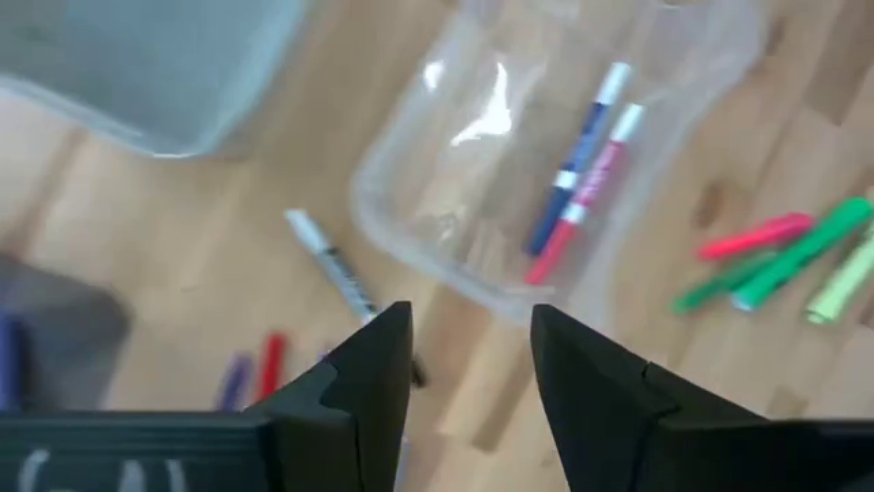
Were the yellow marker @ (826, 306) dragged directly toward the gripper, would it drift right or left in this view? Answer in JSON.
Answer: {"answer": "left"}
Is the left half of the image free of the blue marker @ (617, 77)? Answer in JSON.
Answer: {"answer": "yes"}
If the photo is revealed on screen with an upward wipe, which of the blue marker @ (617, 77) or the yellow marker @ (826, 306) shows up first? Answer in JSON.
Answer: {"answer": "the yellow marker"}
